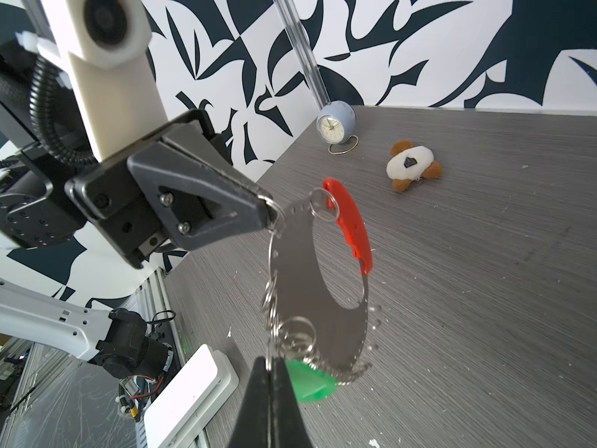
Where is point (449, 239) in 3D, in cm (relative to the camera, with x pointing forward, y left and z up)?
(38.9, -21.6, -2.1)

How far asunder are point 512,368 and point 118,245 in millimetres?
377

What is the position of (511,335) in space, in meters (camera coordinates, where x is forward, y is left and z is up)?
(0.297, -0.228, -0.113)

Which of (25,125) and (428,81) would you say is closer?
(25,125)

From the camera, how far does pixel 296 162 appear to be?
709 millimetres

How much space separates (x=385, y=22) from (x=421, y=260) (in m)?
0.48

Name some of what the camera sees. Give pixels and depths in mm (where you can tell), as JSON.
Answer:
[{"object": "clock", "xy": [335, 120], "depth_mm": 584}, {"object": "keyring", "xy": [297, 279]}]

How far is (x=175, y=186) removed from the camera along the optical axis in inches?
4.98

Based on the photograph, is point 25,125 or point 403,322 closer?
point 25,125

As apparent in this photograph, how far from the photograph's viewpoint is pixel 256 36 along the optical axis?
67.7cm

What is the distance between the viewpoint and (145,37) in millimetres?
116

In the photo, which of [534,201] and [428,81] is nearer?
[534,201]

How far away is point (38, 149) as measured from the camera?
0.569 feet

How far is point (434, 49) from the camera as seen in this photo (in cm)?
53.0

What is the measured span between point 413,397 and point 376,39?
651 mm

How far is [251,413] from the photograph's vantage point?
0.06 m

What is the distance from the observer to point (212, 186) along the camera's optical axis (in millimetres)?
120

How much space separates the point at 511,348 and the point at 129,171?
38.6cm
